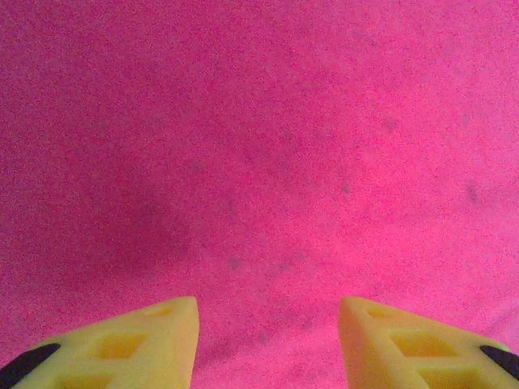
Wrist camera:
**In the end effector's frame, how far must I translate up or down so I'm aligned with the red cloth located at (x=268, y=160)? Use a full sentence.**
The gripper's vertical error to the red cloth located at (x=268, y=160), expressed in its own frame, is 3.4 cm up.

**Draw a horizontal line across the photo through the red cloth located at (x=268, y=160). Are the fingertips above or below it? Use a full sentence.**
In the photo, the fingertips are below the red cloth located at (x=268, y=160).

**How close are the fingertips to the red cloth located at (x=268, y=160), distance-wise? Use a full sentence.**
Right now, the red cloth located at (x=268, y=160) is 5.2 cm from the gripper tips.

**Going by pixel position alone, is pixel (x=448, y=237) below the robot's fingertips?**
No.

